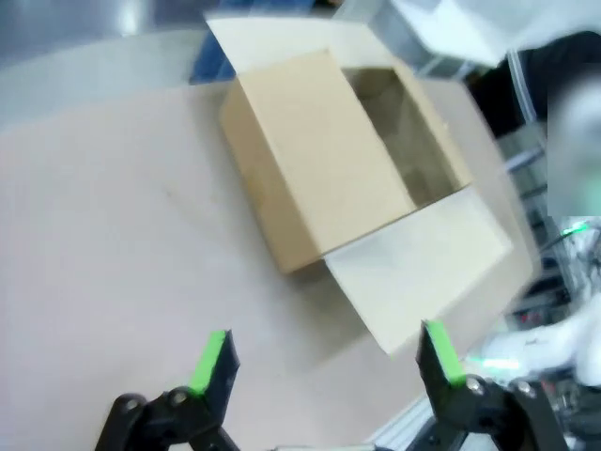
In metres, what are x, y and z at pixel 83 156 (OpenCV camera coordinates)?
(-0.279, -0.095, 0.370)

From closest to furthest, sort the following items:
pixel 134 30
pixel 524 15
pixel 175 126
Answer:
pixel 175 126, pixel 134 30, pixel 524 15

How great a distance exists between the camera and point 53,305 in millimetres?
304

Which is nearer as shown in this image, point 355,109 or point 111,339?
point 111,339

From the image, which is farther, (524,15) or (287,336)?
(524,15)

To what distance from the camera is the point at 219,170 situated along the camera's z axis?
0.455 m

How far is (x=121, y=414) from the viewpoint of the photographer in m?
0.082

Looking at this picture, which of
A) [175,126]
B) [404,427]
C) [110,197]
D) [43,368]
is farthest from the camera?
[404,427]

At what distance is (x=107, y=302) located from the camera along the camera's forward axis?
338mm

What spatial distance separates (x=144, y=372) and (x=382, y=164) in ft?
1.196

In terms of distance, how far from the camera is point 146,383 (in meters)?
0.329

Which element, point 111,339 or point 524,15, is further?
point 524,15

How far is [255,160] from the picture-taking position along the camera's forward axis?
1.367ft

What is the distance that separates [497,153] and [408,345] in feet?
2.236

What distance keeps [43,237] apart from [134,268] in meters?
0.122

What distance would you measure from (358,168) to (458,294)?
0.218 meters

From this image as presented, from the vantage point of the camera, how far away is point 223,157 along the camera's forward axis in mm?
465

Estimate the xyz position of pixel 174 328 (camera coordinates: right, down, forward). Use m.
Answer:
(-0.146, 0.113, 0.366)

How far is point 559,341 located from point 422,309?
0.553 m

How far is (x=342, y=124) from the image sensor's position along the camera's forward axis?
0.392 metres

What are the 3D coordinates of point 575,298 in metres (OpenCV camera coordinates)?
(1.442, 0.355, 1.349)

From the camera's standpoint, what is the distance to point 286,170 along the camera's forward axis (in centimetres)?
37.5

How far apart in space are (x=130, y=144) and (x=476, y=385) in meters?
0.453
